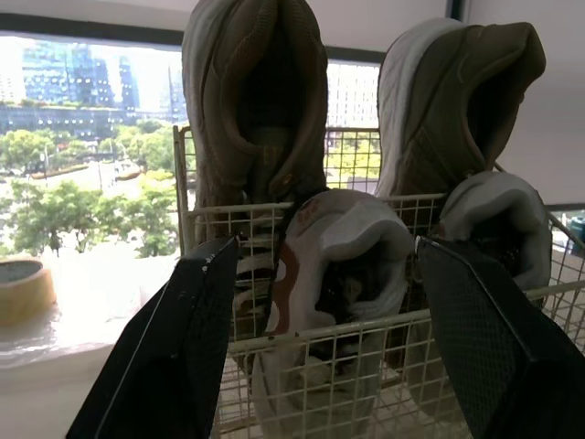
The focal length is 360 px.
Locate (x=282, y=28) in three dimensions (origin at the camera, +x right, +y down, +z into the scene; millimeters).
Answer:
(-5, -98, 183)

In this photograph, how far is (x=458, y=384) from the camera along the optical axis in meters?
0.08

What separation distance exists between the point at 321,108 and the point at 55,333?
43.8cm

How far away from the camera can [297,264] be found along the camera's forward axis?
184 millimetres

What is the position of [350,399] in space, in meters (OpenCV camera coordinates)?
(0.031, 0.095, 0.191)

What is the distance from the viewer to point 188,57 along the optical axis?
0.676ft

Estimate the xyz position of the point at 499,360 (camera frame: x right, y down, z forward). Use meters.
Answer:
(0.037, 0.025, 0.064)

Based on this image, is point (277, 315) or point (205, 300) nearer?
point (205, 300)

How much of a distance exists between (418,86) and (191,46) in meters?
0.16

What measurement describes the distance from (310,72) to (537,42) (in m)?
0.15

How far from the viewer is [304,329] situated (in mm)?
173

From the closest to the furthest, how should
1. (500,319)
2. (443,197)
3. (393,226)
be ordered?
(500,319), (393,226), (443,197)

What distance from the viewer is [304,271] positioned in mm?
178

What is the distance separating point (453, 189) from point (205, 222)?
0.536 feet

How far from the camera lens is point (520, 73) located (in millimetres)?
228

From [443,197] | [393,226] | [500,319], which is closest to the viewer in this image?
[500,319]

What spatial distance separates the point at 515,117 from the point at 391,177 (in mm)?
91

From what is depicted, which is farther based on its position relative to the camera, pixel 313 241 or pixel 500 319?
pixel 313 241

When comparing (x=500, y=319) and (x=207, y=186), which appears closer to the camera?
(x=500, y=319)

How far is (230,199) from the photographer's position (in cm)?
21.4

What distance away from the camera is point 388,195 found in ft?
0.91

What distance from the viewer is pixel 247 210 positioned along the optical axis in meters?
0.21

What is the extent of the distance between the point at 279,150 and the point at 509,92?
6.38 inches
